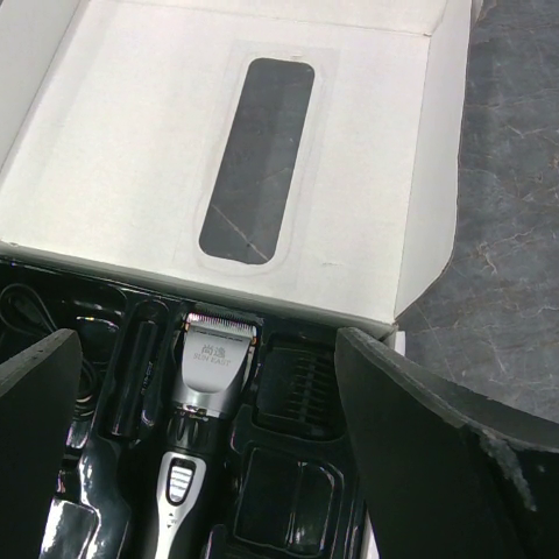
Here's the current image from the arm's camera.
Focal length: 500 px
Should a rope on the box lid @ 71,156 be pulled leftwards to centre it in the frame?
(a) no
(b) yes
(a) no
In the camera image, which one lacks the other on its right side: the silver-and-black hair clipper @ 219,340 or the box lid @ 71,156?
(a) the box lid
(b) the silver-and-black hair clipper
(b) the silver-and-black hair clipper
